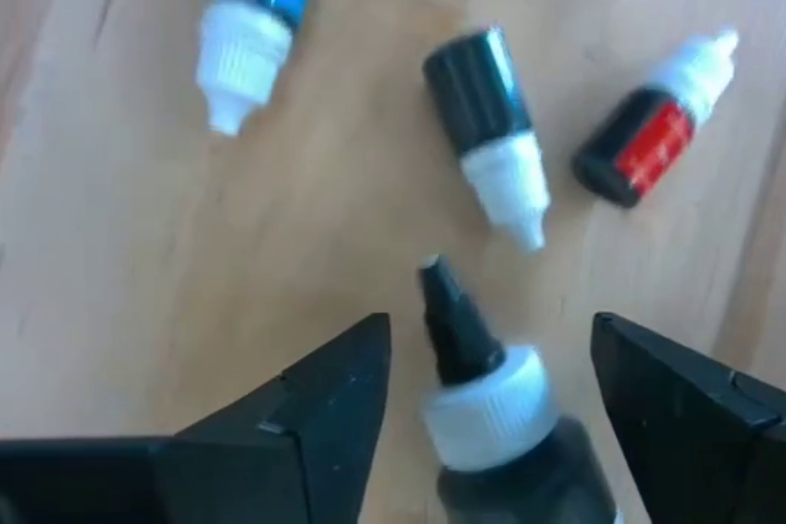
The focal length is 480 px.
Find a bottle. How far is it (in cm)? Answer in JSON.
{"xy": [632, 148], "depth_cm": 10.4}
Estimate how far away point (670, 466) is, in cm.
7.7
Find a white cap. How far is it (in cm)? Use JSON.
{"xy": [245, 34], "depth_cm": 9.5}
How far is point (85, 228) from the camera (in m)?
0.107
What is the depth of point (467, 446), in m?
0.100
